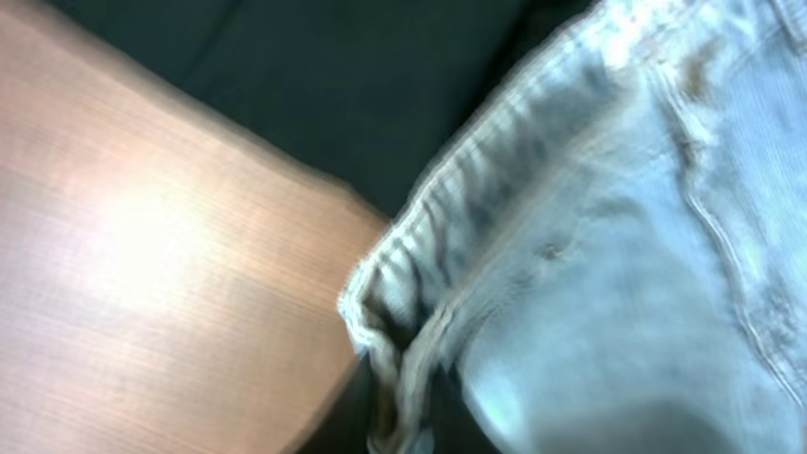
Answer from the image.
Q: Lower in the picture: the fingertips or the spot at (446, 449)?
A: The spot at (446, 449).
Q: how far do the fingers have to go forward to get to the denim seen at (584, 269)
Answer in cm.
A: Approx. 9.5 centimetres.
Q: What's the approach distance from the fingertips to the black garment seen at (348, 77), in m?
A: Approx. 0.088 metres.
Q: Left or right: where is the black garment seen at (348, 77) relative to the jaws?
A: Left.
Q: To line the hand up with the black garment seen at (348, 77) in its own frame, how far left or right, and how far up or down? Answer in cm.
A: 2.0 centimetres left and 5.6 centimetres up.
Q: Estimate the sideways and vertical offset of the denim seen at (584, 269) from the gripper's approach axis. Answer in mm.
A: 86 millimetres right and 31 millimetres down.
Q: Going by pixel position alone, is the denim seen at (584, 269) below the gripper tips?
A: No.
